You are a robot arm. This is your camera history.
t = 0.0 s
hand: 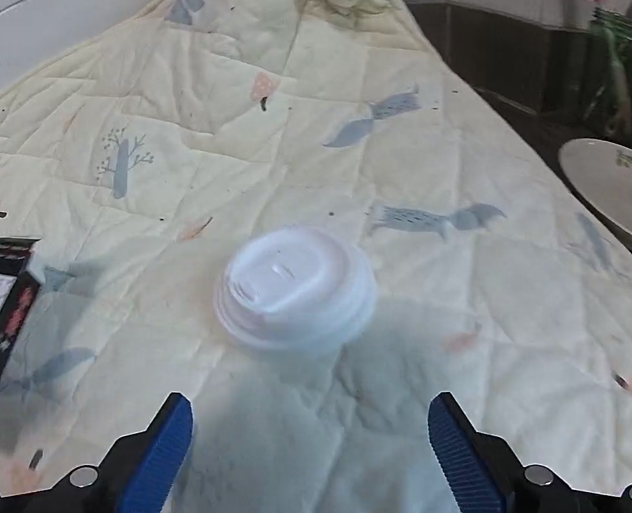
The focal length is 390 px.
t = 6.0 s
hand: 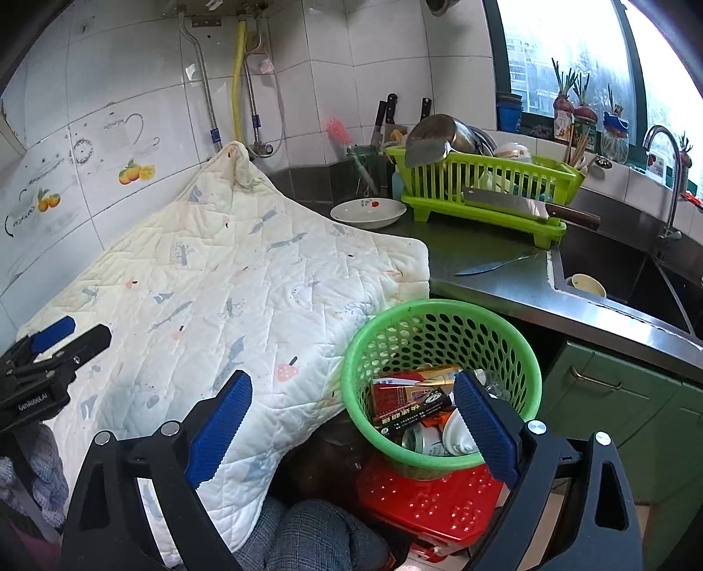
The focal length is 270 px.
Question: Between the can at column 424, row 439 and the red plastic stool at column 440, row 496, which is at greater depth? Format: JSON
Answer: {"value": "red plastic stool"}

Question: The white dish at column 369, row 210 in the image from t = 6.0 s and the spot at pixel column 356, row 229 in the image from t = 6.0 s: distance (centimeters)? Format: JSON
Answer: {"value_cm": 15.2}

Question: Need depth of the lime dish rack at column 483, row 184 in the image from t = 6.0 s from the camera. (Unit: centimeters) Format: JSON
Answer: {"value_cm": 47.7}

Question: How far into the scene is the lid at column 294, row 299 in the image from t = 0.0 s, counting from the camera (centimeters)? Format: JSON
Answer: {"value_cm": 19.9}

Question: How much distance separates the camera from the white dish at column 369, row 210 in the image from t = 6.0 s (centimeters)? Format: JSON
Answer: {"value_cm": 68.1}

